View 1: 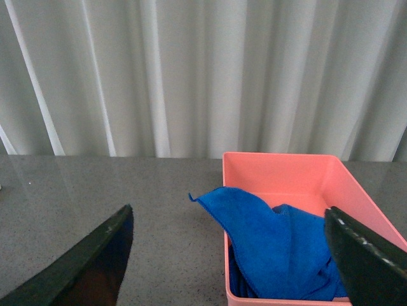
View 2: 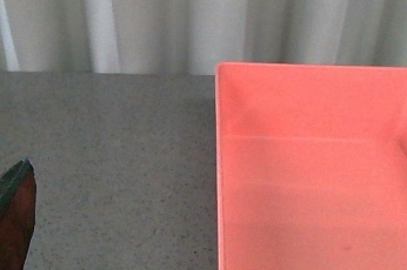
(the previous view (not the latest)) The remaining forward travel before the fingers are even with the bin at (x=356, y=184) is twenty-eight centimetres.
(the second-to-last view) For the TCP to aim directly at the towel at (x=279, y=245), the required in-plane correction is ten centimetres right and twenty-three centimetres down.
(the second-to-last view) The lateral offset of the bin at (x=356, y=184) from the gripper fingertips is twenty-six centimetres right.
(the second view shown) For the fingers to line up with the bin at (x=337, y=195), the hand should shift fifteen centimetres right.
